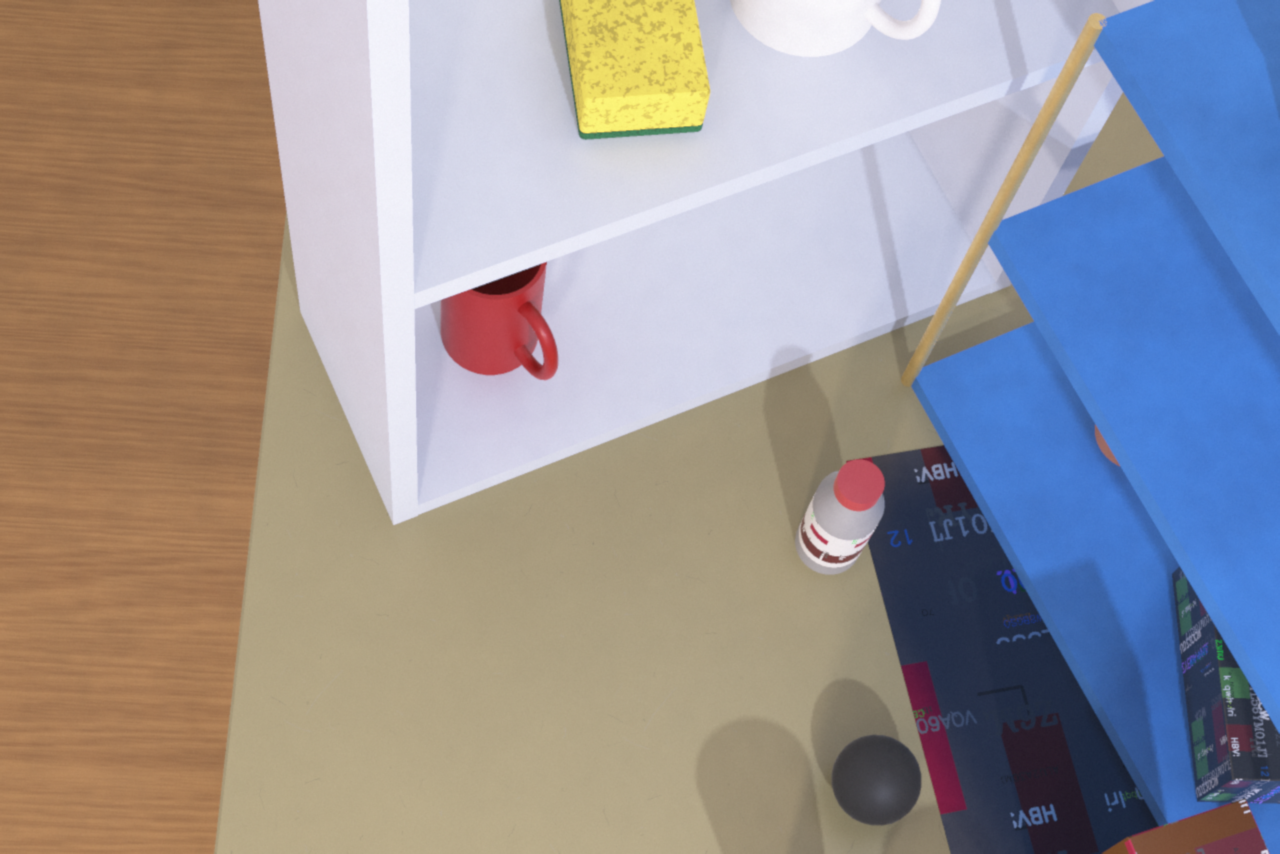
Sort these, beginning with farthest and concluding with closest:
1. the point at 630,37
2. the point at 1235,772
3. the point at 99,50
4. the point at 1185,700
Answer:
the point at 99,50 → the point at 1185,700 → the point at 1235,772 → the point at 630,37

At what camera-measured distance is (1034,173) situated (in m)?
1.303

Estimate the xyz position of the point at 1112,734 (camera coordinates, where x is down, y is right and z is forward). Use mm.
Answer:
(202, 310, 1299)

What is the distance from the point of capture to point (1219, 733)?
1245 millimetres

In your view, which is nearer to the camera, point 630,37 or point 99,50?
point 630,37

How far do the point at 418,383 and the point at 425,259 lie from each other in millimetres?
314

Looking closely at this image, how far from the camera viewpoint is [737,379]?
1.364 m

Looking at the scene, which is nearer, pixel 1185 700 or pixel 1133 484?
pixel 1133 484

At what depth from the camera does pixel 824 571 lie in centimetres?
132.8

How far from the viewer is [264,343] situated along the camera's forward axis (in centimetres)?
239.0

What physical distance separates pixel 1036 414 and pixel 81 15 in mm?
1619

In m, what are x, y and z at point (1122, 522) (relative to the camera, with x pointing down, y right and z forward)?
(0.065, 0.329, 1.351)

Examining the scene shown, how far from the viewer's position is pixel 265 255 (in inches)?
95.92

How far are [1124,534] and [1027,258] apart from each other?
0.259 metres

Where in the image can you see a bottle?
(841,517)

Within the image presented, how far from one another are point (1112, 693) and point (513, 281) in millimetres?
485

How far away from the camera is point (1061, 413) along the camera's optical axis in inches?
54.32

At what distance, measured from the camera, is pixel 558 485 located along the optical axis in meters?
1.339
